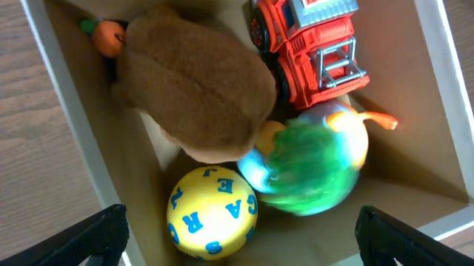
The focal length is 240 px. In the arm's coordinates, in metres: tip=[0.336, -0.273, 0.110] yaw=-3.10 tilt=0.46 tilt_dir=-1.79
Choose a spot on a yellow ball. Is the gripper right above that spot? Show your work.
Yellow ball: at (212, 209)
Where the gripper would land: (225, 184)
Offset right in the image ≈ -0.009 m
Offset up in the image ≈ -0.014 m
Image right, in the arm's axes = (cos(yaw), sin(yaw)) = (cos(-3.10), sin(-3.10)) = (-0.999, -0.042)
Image up, in the arm's axes = (-sin(yaw), cos(yaw)) = (0.042, -0.999)
Move = offset right × image right + offset up × image up = -0.009 × (-0.999, -0.042) + (-0.014) × (0.042, -0.999) = (0.008, 0.014) m
Target = tip + move = (0.336, -0.273) + (0.008, 0.014) = (0.344, -0.259) m
Distance to move = √(0.008² + 0.014²) = 0.016 m
Lined up (within 0.02 m)? 0.016 < 0.02, so yes
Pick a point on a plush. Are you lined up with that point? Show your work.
Plush: at (196, 80)
Where the gripper would land: (225, 184)
Offset right in the image ≈ -0.018 m
Offset up in the image ≈ 0.060 m
Image right, in the arm's axes = (cos(yaw), sin(yaw)) = (cos(-3.10), sin(-3.10)) = (-0.999, -0.042)
Image up, in the arm's axes = (-sin(yaw), cos(yaw)) = (0.042, -0.999)
Move = offset right × image right + offset up × image up = -0.018 × (-0.999, -0.042) + 0.060 × (0.042, -0.999) = (0.021, -0.059) m
Target = tip + move = (0.336, -0.273) + (0.021, -0.059) = (0.357, -0.332) m
Distance to move = √(0.021² + (-0.059)²) = 0.063 m
Lined up (within 0.02 m)? 0.063 ≥ 0.02, so no
